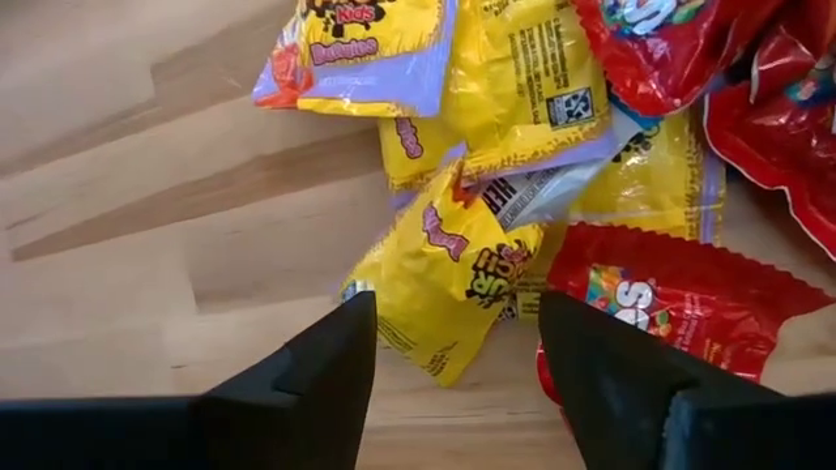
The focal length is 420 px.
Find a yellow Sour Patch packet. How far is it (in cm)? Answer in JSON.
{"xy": [442, 269], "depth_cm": 12.3}
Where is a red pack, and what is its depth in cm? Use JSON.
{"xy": [700, 295], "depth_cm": 13.0}
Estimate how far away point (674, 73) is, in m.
0.110
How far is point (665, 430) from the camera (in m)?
0.060
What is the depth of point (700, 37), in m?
0.109
